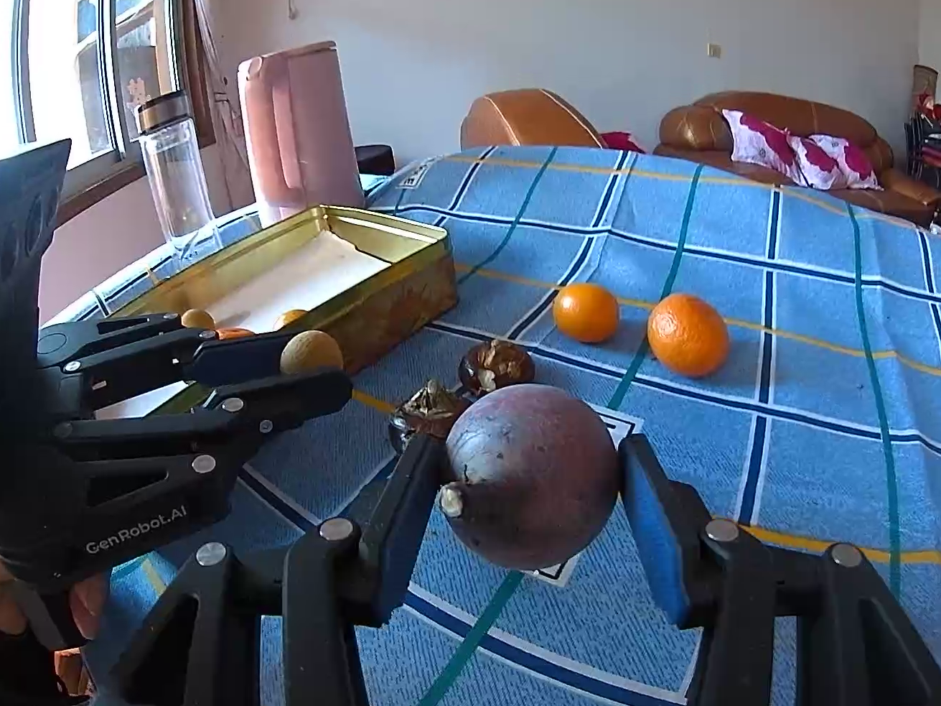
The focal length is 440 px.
Which is closer to the camera if you compare the tin and the blue checked cloth?
Answer:
The blue checked cloth
Let me know whether the purple round fruit exceeds 7 centimetres in width.
Answer:
No
Which object lies further away from the lens, the pink jug or the purple round fruit?
Answer:
The pink jug
